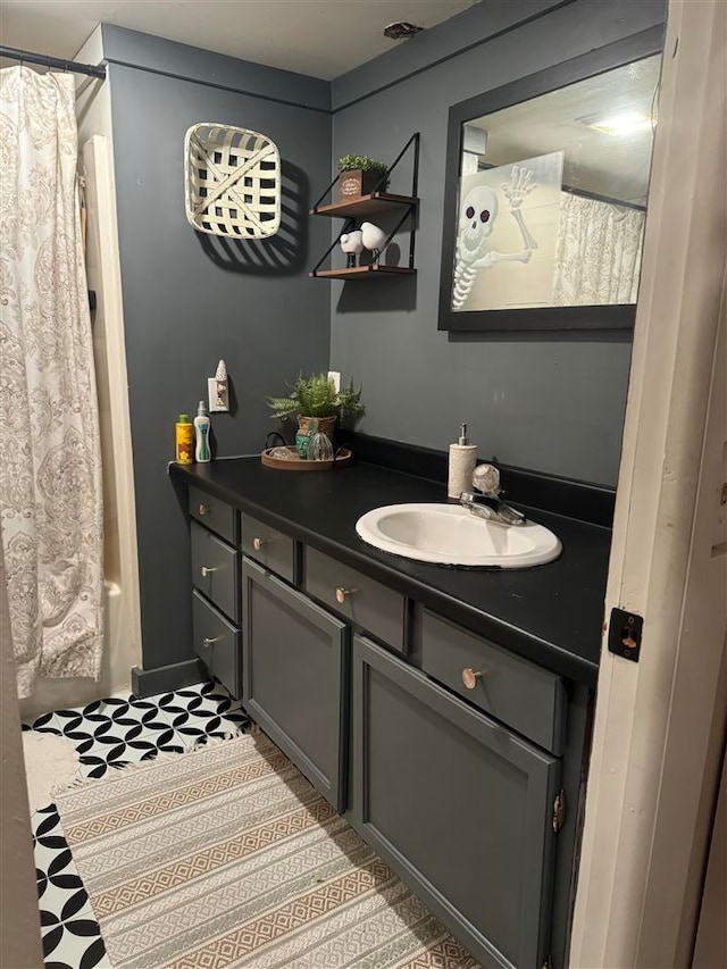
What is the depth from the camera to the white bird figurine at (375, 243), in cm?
217.8
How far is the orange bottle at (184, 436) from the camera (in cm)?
234.0
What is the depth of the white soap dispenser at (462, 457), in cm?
185.4
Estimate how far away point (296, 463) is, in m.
2.277
